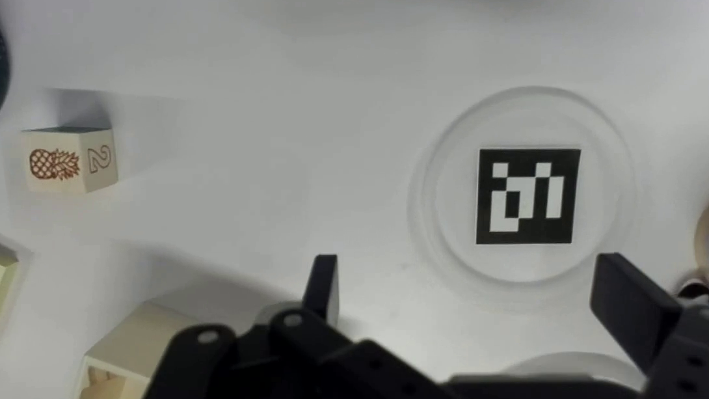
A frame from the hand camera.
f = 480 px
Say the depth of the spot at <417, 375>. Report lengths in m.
0.087

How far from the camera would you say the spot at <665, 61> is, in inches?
9.7

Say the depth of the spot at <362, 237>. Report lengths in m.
0.277

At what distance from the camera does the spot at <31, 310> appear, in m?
0.301

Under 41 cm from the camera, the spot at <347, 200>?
Yes.

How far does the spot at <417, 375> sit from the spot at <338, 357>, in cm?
1.6

